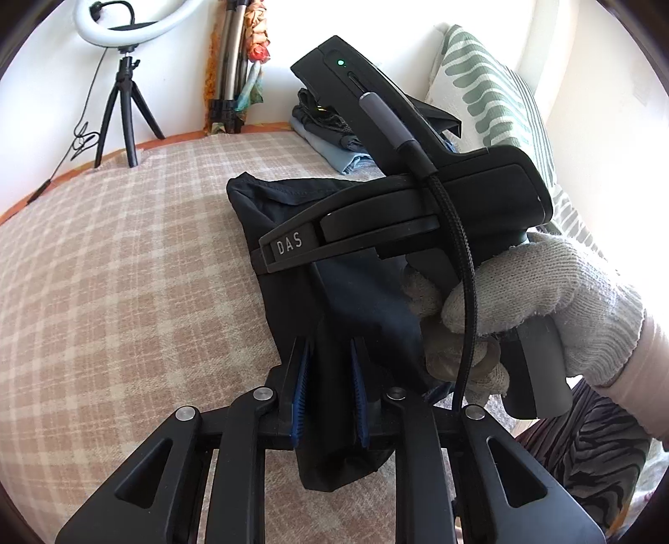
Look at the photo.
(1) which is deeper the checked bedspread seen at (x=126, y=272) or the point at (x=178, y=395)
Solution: The checked bedspread seen at (x=126, y=272)
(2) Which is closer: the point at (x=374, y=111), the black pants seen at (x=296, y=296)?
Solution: The point at (x=374, y=111)
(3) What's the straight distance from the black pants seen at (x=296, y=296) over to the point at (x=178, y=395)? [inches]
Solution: 3.9 inches
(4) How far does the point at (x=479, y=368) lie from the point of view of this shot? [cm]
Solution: 9.6 centimeters
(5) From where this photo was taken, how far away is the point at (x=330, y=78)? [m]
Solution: 0.081 meters
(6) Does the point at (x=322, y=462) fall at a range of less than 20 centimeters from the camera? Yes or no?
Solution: Yes
